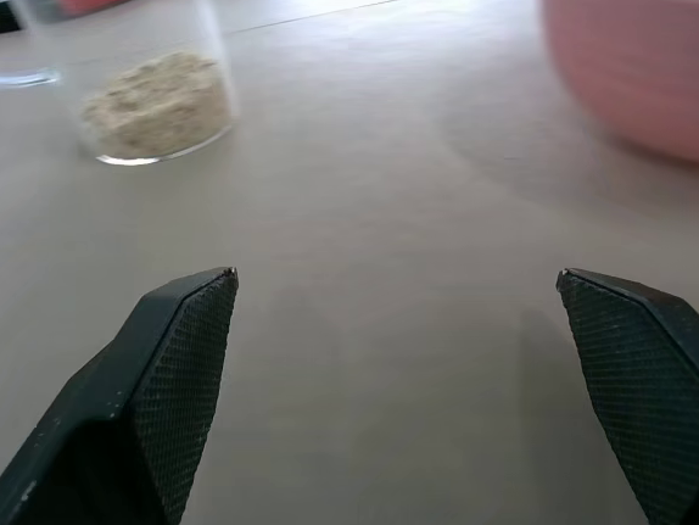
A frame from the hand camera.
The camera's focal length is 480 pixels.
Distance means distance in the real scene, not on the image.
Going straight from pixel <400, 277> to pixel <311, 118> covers 4 inches.
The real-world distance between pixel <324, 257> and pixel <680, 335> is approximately 4 inches.
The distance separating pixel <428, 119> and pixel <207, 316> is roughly 6 inches.
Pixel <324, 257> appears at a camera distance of 6 inches.
